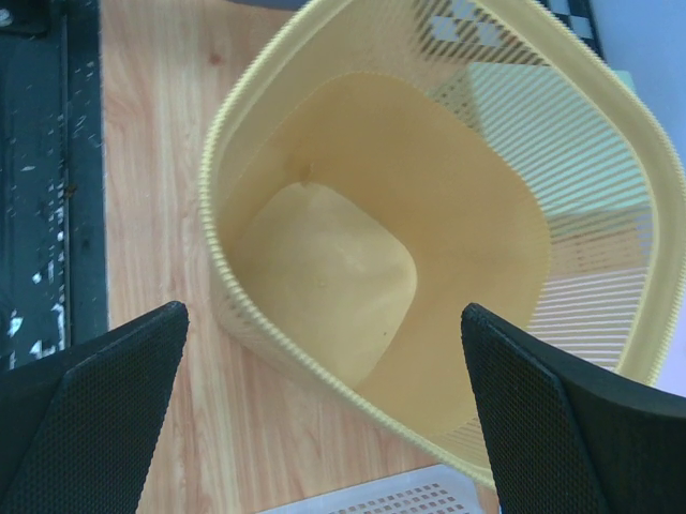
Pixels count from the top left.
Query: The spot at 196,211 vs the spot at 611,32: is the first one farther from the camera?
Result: no
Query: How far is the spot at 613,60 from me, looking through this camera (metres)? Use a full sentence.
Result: The camera sees the spot at 613,60 at a depth of 0.70 m.
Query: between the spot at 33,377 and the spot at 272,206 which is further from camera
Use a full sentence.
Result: Depth comparison of the spot at 33,377 and the spot at 272,206: the farther is the spot at 272,206.
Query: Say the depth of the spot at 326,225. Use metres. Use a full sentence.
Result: The spot at 326,225 is at a depth of 0.52 m.
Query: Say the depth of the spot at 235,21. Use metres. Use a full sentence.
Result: The camera sees the spot at 235,21 at a depth of 0.53 m.
